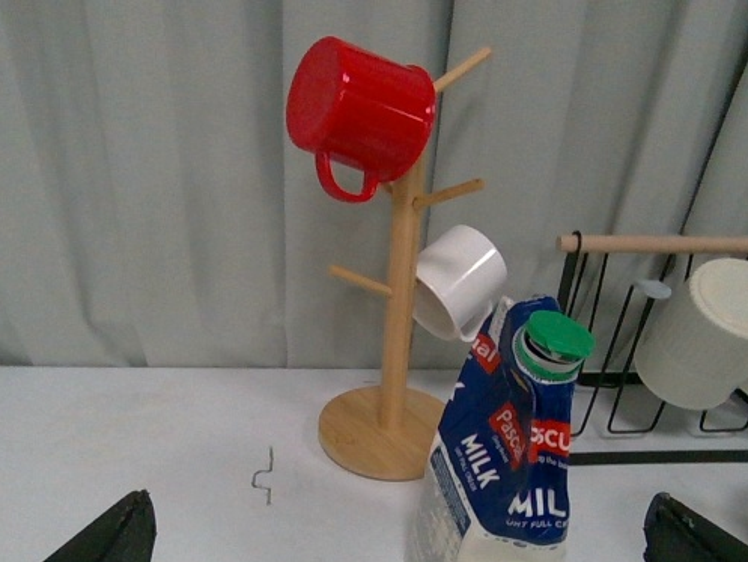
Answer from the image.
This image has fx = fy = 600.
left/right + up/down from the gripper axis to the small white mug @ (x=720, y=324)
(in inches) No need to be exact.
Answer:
right: 10 / down: 4
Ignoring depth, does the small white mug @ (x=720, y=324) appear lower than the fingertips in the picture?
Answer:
no
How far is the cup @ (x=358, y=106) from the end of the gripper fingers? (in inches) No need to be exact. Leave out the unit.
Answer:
12
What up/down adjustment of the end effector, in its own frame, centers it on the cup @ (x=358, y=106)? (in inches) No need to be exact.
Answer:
up: 1
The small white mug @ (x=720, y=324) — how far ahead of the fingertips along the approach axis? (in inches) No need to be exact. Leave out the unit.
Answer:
12
